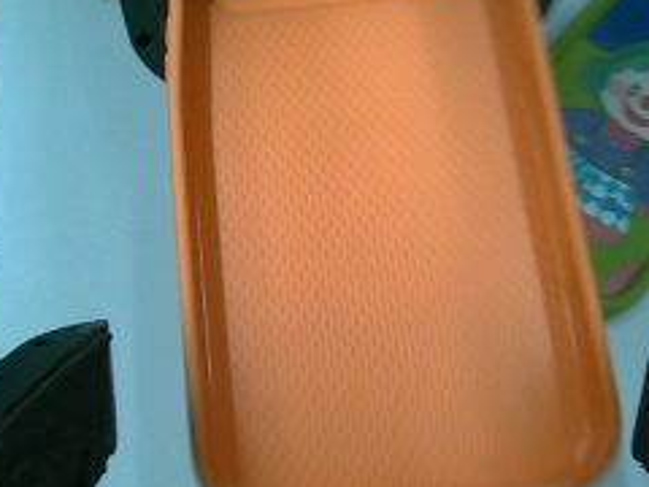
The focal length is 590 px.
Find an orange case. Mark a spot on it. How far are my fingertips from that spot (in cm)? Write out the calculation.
Where the fingertips would meet: at (362, 348), depth ≈ 11.2 cm
Orange case: at (401, 385), depth ≈ 11.5 cm
Ahead = object depth - fingertip depth = 11.5 - 11.2 = 0.3 cm
Right of the fingertips ≈ 0.8 cm
Down from the fingertips ≈ 0.8 cm
Total distance = √(ahead² + right² + down²) = √(0.3² + 0.8² + 0.8²) = 1.2 cm
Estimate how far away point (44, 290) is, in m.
0.199
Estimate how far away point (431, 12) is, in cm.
12.9
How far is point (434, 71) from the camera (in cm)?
12.7
